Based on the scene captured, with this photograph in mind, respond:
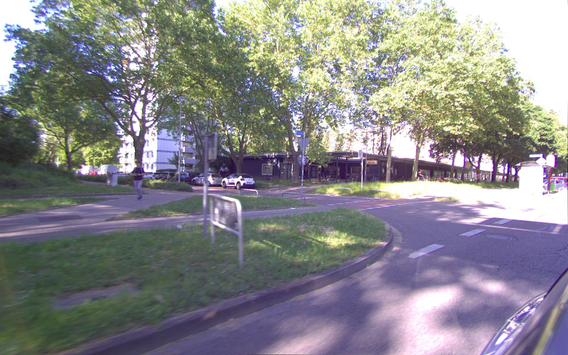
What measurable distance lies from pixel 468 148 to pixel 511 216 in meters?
42.1

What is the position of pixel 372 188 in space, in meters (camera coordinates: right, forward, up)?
(6.51, 20.82, -0.96)

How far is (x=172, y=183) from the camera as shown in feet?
74.1

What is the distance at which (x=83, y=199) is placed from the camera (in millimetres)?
12322

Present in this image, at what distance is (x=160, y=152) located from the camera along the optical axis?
229 feet

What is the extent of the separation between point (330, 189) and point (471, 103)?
17.3 metres

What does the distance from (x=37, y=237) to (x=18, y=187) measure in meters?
12.6

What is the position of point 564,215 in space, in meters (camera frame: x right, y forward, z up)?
(10.70, 11.06, -1.51)

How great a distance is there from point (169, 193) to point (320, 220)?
12.9m

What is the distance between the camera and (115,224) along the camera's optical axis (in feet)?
25.9

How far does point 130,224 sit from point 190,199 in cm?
646

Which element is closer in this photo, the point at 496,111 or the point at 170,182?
the point at 170,182

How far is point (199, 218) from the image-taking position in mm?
9268

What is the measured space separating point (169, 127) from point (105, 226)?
38.7 m

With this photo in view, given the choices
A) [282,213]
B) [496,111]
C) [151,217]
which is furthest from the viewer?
[496,111]

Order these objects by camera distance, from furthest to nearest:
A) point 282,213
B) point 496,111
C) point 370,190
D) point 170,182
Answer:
point 496,111 → point 170,182 → point 370,190 → point 282,213

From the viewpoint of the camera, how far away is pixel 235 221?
792 cm

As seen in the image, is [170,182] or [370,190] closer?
[370,190]

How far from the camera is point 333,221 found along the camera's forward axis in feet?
26.9

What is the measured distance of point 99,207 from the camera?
424 inches

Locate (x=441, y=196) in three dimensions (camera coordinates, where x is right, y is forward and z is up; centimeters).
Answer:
(1044, 1899, -139)

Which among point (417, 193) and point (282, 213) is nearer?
point (282, 213)

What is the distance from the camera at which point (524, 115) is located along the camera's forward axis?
28.9 meters
